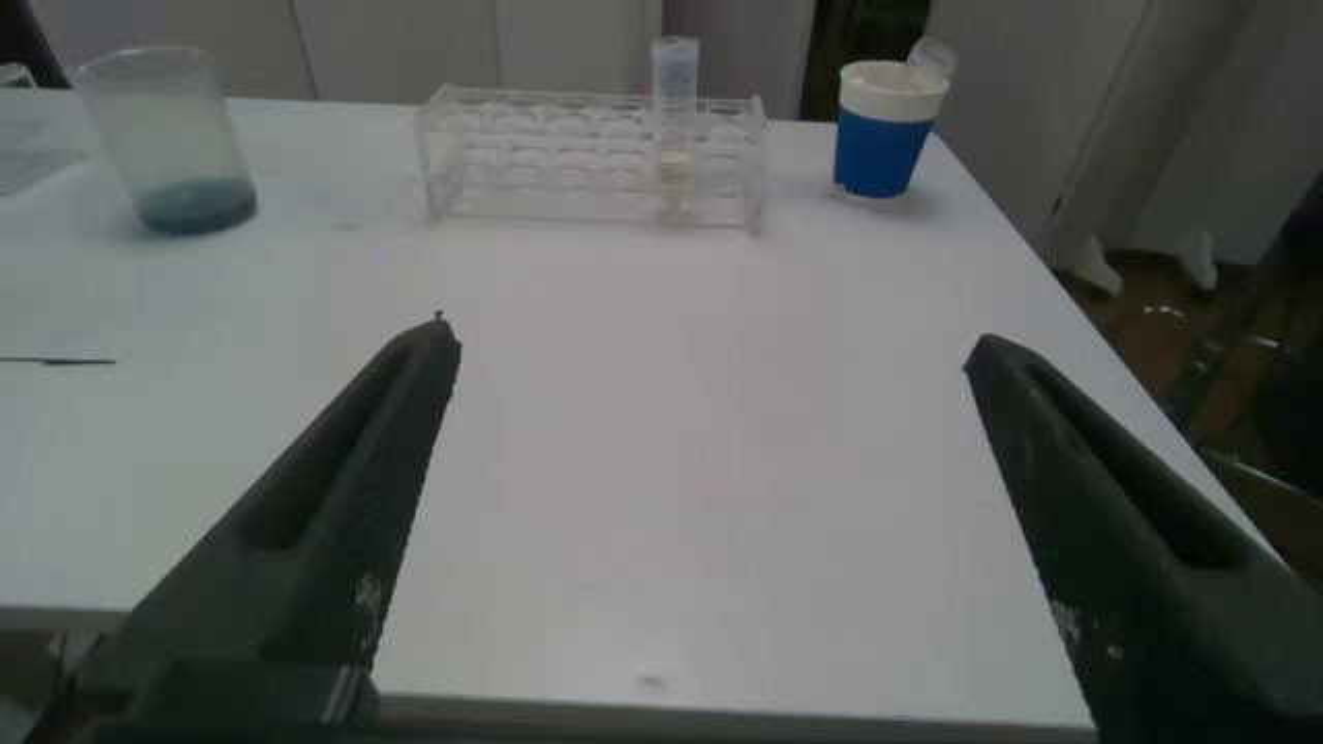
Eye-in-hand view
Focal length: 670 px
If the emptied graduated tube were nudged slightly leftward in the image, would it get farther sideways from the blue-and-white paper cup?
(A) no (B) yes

(B)

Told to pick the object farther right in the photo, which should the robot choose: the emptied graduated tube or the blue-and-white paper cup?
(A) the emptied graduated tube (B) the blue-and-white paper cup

(B)

